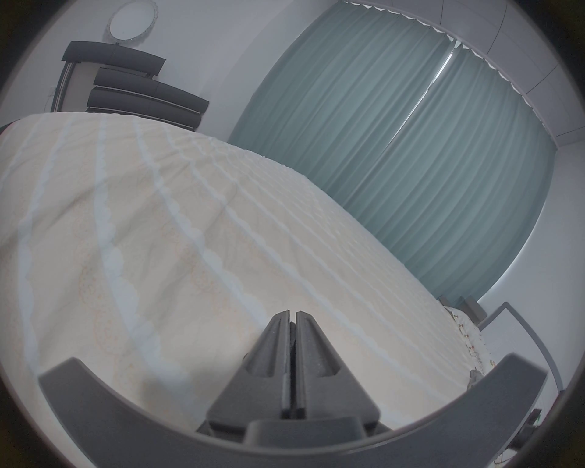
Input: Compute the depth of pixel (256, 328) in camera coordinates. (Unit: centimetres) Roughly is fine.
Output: 11 centimetres
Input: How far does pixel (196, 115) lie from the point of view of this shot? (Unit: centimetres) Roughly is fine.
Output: 130 centimetres
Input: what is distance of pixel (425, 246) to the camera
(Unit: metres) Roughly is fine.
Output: 1.07 metres
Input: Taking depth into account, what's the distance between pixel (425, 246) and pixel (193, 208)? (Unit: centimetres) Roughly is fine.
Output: 153 centimetres
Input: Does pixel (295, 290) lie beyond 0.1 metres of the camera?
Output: yep
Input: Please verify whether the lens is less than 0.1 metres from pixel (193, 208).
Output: nope
